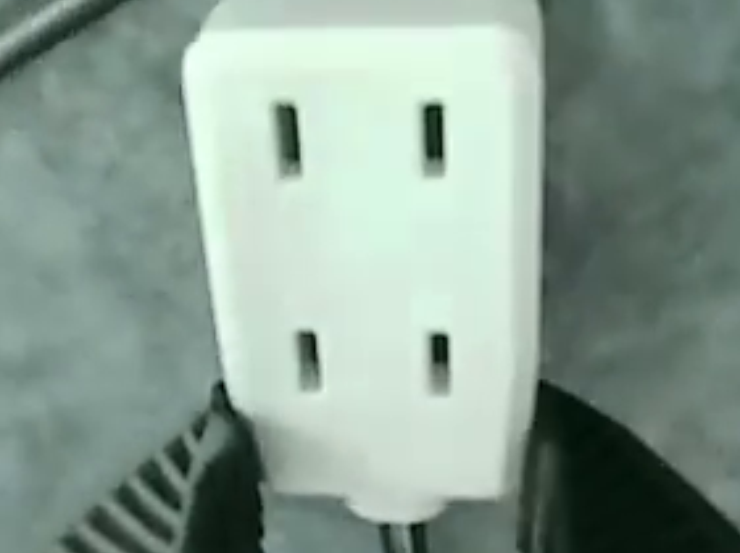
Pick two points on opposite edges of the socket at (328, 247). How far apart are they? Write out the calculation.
Real size ≈ 3.0 cm
Edges: (207, 250), (541, 242)
Size in the image = √((541 − 207)² + (250 − 242)²) = 334 px
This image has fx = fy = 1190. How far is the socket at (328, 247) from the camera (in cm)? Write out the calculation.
Depth = focal length × real size ÷ size in the image = 1190 × 3.0 ÷ 334 = 10.7 cm
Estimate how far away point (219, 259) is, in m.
0.106
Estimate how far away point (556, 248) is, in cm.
12.8
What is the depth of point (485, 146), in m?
0.097
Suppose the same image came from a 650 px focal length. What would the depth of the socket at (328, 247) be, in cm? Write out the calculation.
Depth = focal length × real size ÷ size in the image = 650 × 3.0 ÷ 334 = 5.8 cm
